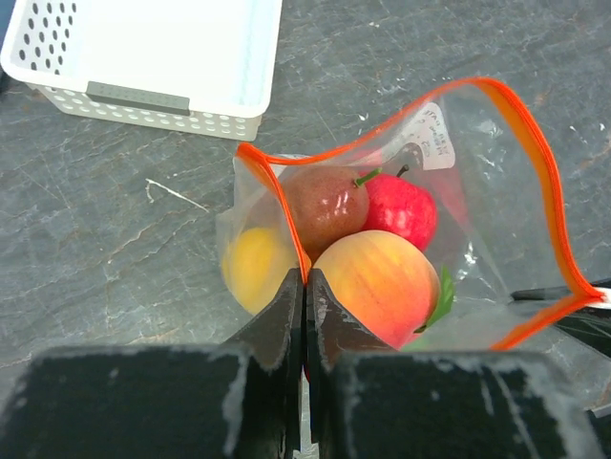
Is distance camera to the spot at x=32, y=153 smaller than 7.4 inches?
nope
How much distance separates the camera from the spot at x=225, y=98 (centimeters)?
Roughly 39.6 centimeters from the viewpoint.
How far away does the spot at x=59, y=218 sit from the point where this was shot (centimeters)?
That's 34.5 centimeters.
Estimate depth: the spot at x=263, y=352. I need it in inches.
About 2.9 inches from the camera.
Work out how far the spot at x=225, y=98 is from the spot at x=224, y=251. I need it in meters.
I'd say 0.165 meters.
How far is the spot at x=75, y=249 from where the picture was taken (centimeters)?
I'd say 34.3 centimeters.
